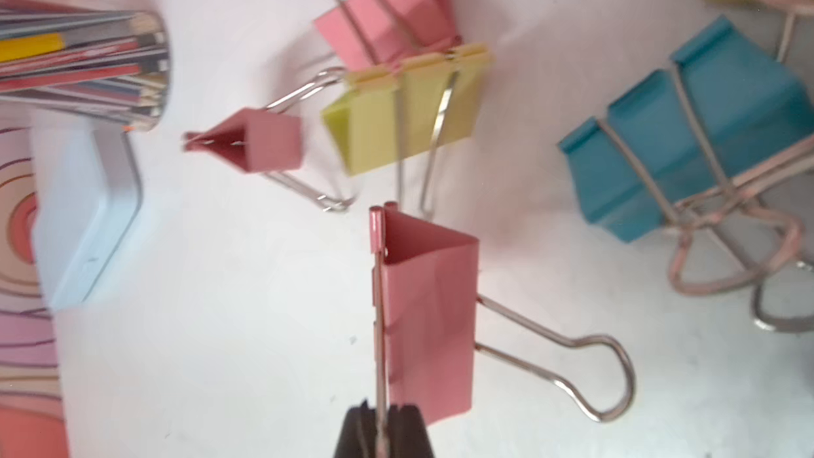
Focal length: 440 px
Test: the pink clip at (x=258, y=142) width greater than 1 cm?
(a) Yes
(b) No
a
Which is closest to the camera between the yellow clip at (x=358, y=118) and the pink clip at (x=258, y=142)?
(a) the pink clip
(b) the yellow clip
b
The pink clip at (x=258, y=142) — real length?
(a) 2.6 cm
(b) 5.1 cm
b
